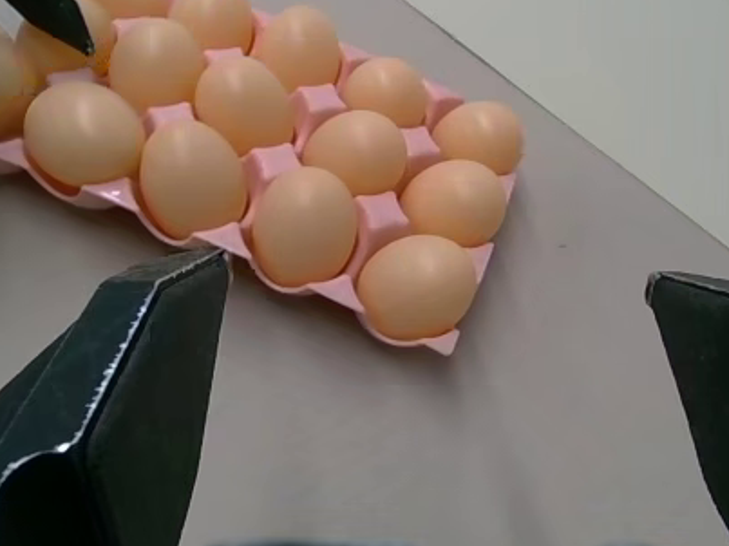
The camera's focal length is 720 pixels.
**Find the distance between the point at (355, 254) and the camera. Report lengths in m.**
About 0.27 m.

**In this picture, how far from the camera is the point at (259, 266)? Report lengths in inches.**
About 11 in.

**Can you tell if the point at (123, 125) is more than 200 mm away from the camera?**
Yes.

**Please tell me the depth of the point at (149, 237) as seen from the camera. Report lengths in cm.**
About 29 cm.

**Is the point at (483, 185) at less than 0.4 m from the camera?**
Yes.

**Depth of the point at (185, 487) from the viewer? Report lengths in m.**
About 0.08 m.

